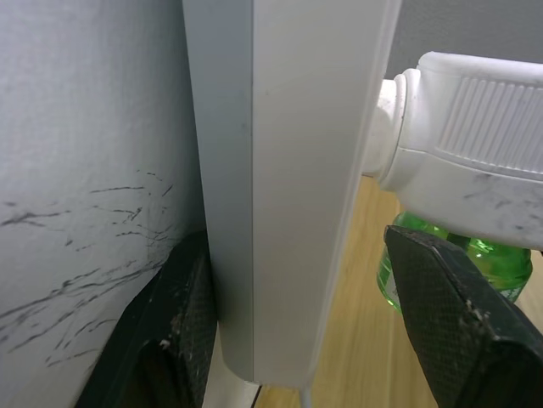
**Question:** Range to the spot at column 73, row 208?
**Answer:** I'd say 0.060 m.

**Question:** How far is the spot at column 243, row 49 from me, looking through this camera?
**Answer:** Maybe 0.053 m.

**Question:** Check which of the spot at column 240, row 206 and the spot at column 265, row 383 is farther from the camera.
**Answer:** I think the spot at column 265, row 383.

